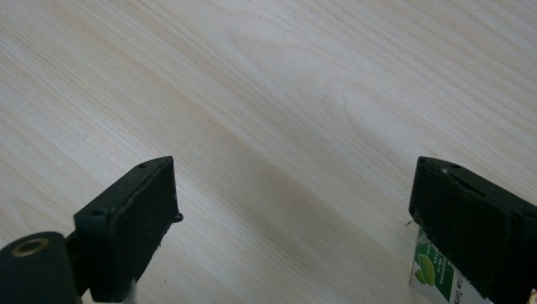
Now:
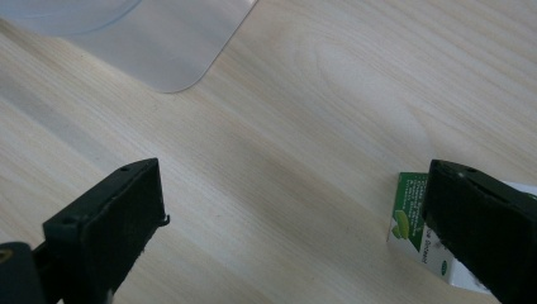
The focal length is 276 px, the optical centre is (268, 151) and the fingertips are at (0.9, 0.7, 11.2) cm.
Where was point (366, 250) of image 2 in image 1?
[389, 292]
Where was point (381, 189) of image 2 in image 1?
[403, 232]
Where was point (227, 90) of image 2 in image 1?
[257, 128]
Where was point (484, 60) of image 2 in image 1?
[499, 112]
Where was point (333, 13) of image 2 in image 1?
[360, 61]
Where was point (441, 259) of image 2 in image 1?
out of view
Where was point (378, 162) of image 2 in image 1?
[400, 206]
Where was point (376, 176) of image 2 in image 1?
[399, 219]
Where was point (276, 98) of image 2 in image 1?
[304, 138]
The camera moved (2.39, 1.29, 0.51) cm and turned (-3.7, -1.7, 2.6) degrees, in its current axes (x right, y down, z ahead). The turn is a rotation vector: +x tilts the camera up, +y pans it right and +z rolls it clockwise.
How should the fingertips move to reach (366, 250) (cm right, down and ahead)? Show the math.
In image 1: (389, 292)
Lens distortion: small
Corrected for the turn = (389, 292) rotated by (3.7, 1.7, -2.6) degrees = (401, 266)
Disparity in x = 401 - 366 = 35 px
Pixels from centre = 401 - 268 = 133 px
Depth = (focal length * move right - pixels from centre * move ahead) / disparity = (276 * 2.39 - 133 * 0.51) / 35 = (659.64 - 67.83) / 35 = 591.81 / 35 = 16.9 cm
Right of the camera = (x - centre x) * depth / focal length = (366 - 268) * 16.9 / 276 = 6.0 cm
Down from the camera = (y - centre y) * depth / focal length = (250 - 151) * 16.9 / 276 = 6.1 cm
Offset = (right, down, depth) - fingertips = (6.0, 6.1, 16.9) - (0.9, 0.7, 11.2) = (5.1, 5.4, 5.7) cm
If I closed now, would that point be between the fingertips? no
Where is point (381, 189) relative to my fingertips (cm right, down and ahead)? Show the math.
In image 1: (403, 232)
Lens distortion: small
Corrected for the turn = (403, 232) rotated by (3.7, 1.7, -2.6) degrees = (414, 208)
Disparity in x = 414 - 381 = 33 px
Pixels from centre = 414 - 268 = 146 px
Depth = (focal length * move right - pixels from centre * move ahead) / disparity = (276 * 2.39 - 146 * 0.51) / 33 = (659.64 - 74.46) / 33 = 585.18 / 33 = 17.7 cm
Right of the camera = (x - centre x) * depth / focal length = (381 - 268) * 17.7 / 276 = 7.2 cm
Down from the camera = (y - centre y) * depth / focal length = (189 - 151) * 17.7 / 276 = 2.4 cm
Offset = (right, down, depth) - fingertips = (7.2, 2.4, 17.7) - (0.9, 0.7, 11.2) = (6.3, 1.7, 6.5) cm
If I closed now, would that point be between the fingertips? no
